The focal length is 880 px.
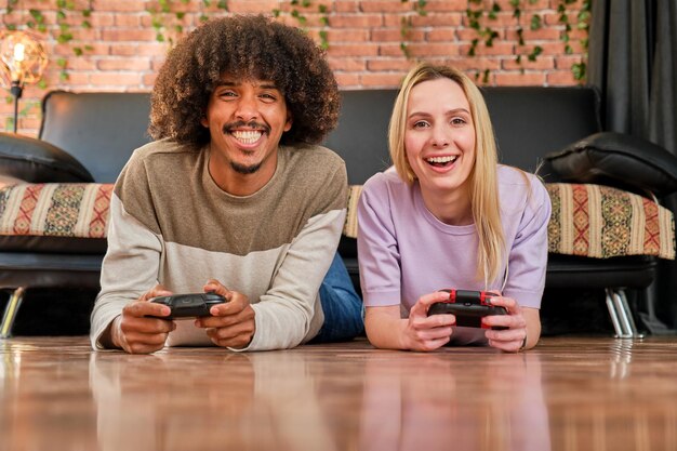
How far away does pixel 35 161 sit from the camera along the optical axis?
2.84 meters

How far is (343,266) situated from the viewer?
236 centimetres

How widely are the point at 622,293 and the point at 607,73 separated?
1.36 metres

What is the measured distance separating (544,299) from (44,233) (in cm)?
177

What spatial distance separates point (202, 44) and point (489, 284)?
768 millimetres

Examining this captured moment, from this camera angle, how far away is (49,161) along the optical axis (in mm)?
2875

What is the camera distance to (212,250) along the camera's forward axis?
180cm

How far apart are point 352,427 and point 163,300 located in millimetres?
877

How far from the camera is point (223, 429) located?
2.03 ft

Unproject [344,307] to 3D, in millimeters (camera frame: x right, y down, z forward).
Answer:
(15, 203, 2178)

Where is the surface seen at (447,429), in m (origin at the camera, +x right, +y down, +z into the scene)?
(0.08, 0.14, 0.62)

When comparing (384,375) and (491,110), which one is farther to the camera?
(491,110)

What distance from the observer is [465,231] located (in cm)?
182

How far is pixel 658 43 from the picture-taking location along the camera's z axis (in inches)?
140

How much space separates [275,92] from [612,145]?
1.33m

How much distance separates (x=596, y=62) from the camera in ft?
12.6

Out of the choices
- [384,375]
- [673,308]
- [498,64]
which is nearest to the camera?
[384,375]

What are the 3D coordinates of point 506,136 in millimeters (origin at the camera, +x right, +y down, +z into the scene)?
(671, -354, 3518)

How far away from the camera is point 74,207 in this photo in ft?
8.77

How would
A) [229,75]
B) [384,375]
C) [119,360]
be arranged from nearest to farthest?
[384,375]
[119,360]
[229,75]

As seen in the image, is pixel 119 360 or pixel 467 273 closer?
pixel 119 360

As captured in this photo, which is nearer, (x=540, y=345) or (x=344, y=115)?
(x=540, y=345)

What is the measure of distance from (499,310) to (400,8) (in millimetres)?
2963
